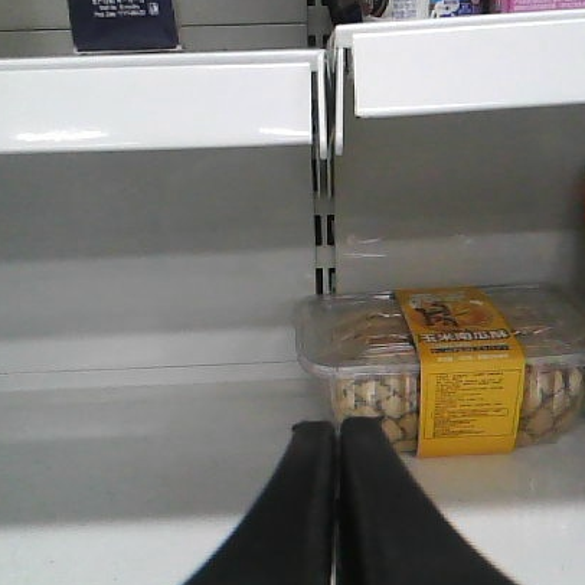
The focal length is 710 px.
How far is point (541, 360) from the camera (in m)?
0.491
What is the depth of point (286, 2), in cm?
56.4
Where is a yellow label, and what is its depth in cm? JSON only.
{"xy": [470, 353], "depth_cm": 49.2}
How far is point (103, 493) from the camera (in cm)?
51.7
